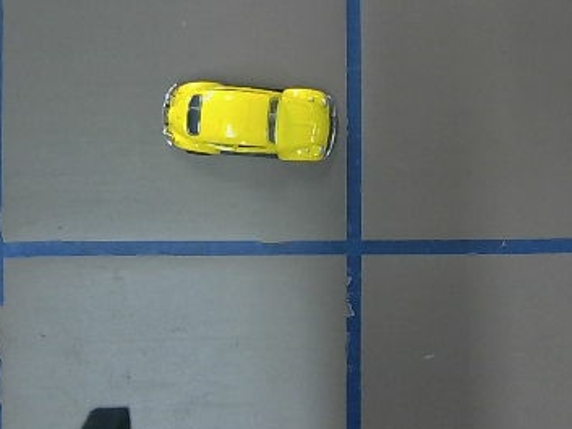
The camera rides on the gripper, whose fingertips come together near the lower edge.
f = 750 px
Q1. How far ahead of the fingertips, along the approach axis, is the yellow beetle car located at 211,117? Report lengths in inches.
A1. about 12.7 in

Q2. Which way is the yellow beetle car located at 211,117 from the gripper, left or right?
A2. left

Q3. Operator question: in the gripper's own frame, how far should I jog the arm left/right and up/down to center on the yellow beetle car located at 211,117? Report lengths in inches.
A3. 2.6 in to the left and 1.9 in up

